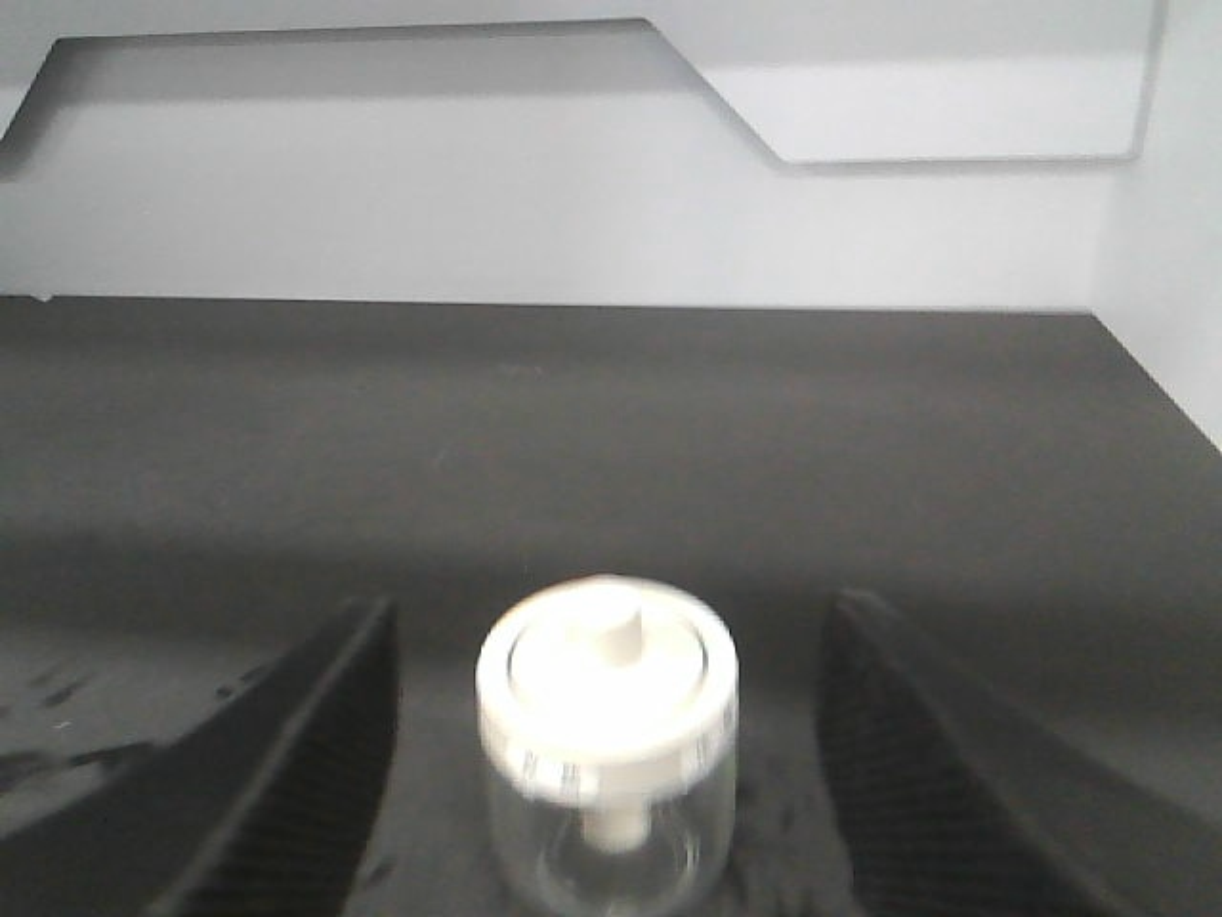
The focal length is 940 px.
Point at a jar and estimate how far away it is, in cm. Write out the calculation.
Pixel: (604, 673)
Opposite edges: (484, 746), (734, 746)
Size in pixels = 734 - 484 = 250 px
True size ≈ 7.4 cm
Depth = focal length * true size / size in pixels = 940 * 7.4 / 250 = 27.8 cm
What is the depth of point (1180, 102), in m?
0.647
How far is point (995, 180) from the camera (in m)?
0.752
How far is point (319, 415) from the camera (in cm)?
66.1
